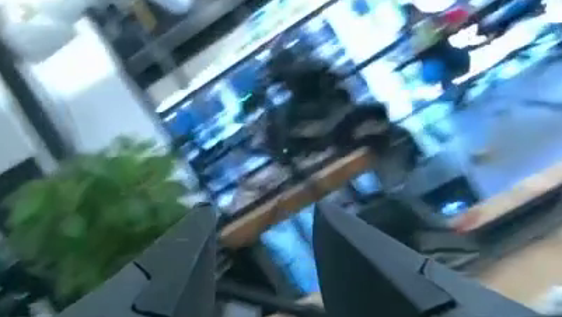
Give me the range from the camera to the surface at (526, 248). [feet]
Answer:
2.1 feet.
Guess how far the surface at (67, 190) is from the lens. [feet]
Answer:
1.5 feet.
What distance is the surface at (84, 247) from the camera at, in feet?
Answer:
1.5 feet.
